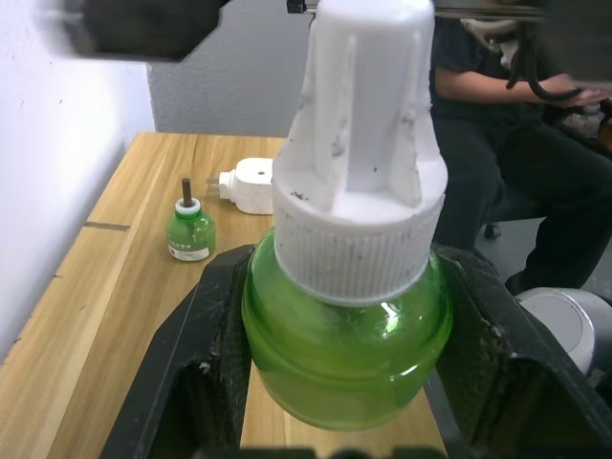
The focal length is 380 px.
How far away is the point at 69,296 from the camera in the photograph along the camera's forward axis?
0.299m

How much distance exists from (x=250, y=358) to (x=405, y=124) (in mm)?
52

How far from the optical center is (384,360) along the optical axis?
0.065 m

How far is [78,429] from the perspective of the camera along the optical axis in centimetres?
22.3

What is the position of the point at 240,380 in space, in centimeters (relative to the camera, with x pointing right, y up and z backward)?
(-1.1, -2.8, -6.8)

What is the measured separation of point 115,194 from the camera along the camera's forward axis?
415mm

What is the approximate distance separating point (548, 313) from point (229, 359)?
13.40 inches

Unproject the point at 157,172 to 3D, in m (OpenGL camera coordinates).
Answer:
(-0.177, 0.064, -0.457)

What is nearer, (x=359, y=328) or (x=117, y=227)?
(x=359, y=328)

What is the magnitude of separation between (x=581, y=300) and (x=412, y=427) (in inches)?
7.14

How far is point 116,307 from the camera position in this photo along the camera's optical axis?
0.296 metres

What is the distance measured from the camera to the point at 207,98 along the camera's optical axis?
67.5cm

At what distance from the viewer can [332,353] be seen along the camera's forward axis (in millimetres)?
64

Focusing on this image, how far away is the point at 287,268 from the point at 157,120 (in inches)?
27.94

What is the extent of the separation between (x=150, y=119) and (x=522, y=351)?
71.1 cm

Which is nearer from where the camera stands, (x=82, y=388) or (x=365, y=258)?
(x=365, y=258)

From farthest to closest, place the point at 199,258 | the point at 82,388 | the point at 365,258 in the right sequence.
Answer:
1. the point at 199,258
2. the point at 82,388
3. the point at 365,258

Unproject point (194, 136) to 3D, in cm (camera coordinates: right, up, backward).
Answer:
(-15.2, 12.6, -53.0)

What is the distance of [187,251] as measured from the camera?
333mm

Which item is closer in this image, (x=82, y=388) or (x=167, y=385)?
(x=167, y=385)

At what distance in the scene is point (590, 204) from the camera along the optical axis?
89.6cm

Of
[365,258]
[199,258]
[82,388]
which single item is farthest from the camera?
[199,258]
